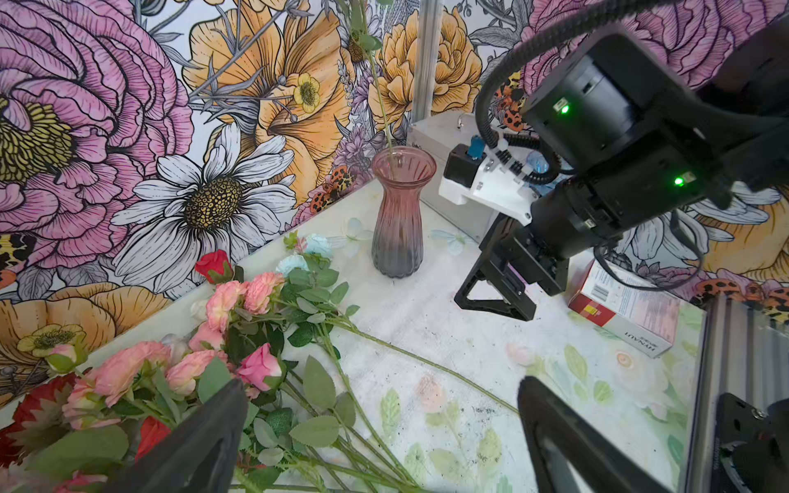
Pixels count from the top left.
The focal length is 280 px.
aligned with the pink-to-grey vase at (x=398, y=213) within 3 cm? (Y/N) N
how far is the pink-to-grey vase at (x=398, y=213) in front of gripper along the direction its pointing
I need it in centimetres. Tell me briefly. 35.6 cm or so.
